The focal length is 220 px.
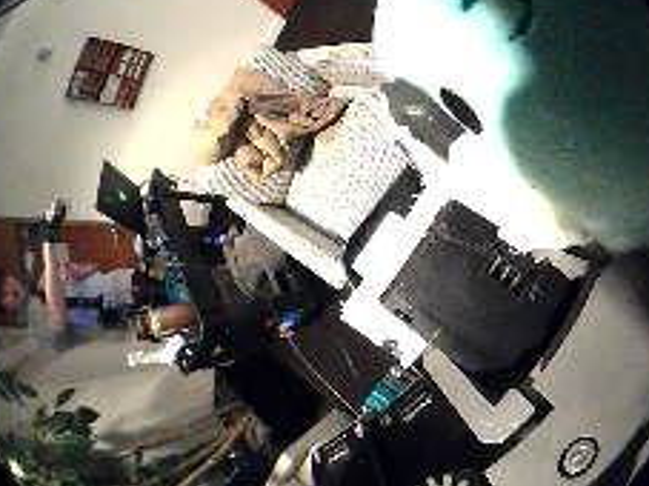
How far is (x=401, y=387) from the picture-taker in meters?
0.384

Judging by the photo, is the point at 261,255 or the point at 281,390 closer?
the point at 261,255

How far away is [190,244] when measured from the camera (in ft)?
2.584

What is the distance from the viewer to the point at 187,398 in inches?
58.19

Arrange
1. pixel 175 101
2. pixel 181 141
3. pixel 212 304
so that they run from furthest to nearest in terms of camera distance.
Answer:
pixel 181 141
pixel 175 101
pixel 212 304

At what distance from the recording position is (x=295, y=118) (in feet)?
2.445

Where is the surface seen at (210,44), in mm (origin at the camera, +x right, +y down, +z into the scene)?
(-1119, -1921, 1401)

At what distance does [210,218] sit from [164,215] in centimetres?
162.6

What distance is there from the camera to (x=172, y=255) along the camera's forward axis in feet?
2.264

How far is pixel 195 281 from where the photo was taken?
2.207 feet

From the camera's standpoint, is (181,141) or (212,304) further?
(181,141)

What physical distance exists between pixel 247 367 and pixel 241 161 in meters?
1.361

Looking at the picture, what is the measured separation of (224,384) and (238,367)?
0.541ft

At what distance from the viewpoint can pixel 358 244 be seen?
0.267 metres

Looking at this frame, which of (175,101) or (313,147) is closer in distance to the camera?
(313,147)

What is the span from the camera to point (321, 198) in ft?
2.753

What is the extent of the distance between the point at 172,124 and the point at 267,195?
172.8 centimetres

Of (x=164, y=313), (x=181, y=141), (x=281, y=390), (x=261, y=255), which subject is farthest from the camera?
(x=181, y=141)

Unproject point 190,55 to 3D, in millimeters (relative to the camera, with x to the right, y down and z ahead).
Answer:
(-1278, -1756, 1354)

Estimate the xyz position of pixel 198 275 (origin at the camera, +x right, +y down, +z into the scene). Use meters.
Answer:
(-0.449, 0.123, 0.701)

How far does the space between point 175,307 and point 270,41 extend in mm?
2710

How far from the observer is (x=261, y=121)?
2.215ft

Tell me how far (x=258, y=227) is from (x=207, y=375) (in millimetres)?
1960
